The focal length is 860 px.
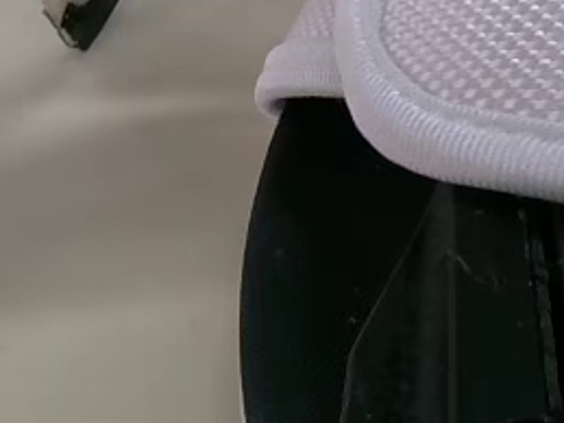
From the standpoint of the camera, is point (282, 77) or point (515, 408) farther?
point (282, 77)

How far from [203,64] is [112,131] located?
20mm

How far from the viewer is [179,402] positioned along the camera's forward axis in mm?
120

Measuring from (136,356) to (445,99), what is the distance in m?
0.073

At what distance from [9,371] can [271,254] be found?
4.9 cm

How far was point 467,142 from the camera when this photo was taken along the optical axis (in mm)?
66

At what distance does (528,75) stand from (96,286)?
0.294 feet

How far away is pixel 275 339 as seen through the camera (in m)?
0.106

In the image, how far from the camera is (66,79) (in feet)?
0.574

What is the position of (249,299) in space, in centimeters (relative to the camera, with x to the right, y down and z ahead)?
(-0.4, 1.0, 10.9)

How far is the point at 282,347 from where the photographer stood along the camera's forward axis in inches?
4.14

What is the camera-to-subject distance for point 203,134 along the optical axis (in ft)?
0.499

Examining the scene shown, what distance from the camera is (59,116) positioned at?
16.9 cm

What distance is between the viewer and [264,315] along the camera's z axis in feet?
0.351

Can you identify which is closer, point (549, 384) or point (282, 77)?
point (549, 384)

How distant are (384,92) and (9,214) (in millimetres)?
99

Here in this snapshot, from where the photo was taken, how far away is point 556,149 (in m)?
0.062

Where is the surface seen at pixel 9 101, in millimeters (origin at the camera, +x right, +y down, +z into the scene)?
(-52, -22, 177)

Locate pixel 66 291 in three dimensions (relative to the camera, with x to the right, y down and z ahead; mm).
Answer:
(-32, 11, 141)

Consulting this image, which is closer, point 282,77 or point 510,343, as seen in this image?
point 510,343
